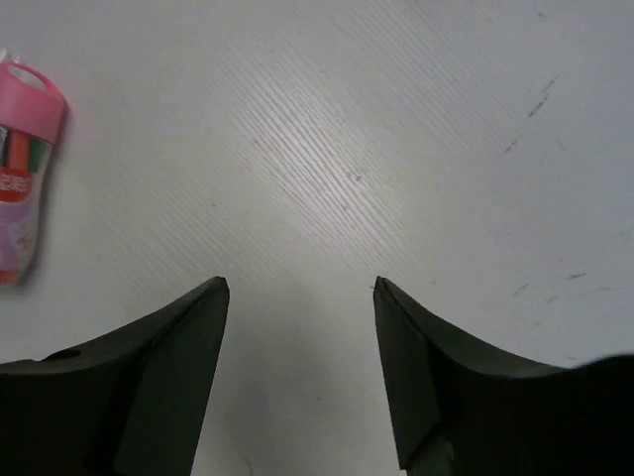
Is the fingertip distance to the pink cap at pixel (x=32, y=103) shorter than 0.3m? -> Yes.
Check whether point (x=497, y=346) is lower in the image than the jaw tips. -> Yes.
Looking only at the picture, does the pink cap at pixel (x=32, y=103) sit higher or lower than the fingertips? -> Higher.
